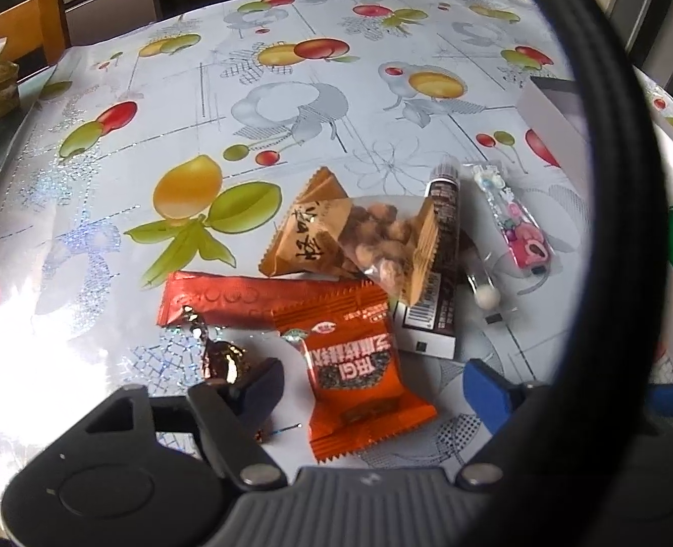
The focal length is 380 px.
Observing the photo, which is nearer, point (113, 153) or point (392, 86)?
point (113, 153)

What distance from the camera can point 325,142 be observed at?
27.1 centimetres

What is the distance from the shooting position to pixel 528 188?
249 mm

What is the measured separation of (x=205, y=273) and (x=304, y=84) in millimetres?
212

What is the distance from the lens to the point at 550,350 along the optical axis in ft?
0.596

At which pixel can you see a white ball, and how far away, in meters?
[486,294], 0.187 meters

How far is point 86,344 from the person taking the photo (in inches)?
7.27

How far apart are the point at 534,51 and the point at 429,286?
0.438 m

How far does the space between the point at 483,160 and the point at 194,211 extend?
214mm

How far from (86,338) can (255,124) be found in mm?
206

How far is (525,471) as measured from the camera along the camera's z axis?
2.08 inches

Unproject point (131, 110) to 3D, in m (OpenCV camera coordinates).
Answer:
(-0.209, -0.162, 0.310)

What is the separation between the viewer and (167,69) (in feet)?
1.163

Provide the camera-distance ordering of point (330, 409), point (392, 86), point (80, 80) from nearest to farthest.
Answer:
1. point (330, 409)
2. point (392, 86)
3. point (80, 80)

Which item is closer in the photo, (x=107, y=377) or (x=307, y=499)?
(x=307, y=499)

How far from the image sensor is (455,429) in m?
0.162

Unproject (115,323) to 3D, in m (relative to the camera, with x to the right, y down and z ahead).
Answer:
(-0.131, 0.029, 0.193)

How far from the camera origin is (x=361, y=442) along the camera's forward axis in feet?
0.490
